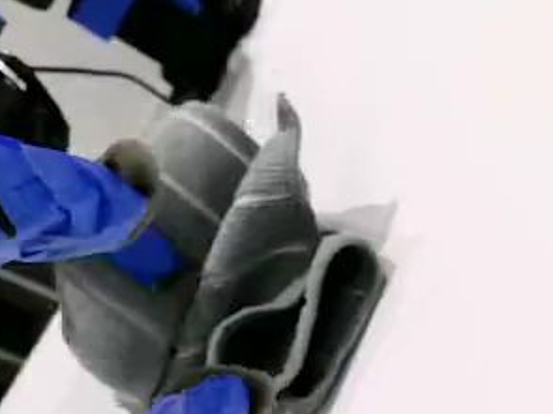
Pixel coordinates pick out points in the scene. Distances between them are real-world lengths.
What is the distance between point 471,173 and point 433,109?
0.046 meters

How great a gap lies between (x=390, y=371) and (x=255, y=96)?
0.271m

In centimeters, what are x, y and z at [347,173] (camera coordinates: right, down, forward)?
(2.9, -1.3, 34.2)

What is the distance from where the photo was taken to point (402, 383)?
0.807ft

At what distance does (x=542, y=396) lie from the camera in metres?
0.194

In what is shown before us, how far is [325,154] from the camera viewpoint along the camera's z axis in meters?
0.370

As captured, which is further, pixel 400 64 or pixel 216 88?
pixel 216 88

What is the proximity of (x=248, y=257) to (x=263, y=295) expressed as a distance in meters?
0.014

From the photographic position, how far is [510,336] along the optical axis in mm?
213

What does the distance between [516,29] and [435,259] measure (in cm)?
7.7

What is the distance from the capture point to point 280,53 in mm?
491

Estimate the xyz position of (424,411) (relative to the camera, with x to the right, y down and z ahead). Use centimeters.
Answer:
(4.1, 5.7, 23.0)

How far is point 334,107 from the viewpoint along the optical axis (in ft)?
1.256

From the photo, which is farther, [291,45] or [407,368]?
[291,45]

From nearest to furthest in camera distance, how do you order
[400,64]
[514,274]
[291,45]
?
[514,274] < [400,64] < [291,45]

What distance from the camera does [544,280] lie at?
0.211m

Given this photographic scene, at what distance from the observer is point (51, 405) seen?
2.036ft

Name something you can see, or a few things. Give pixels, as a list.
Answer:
- towel [246,300]
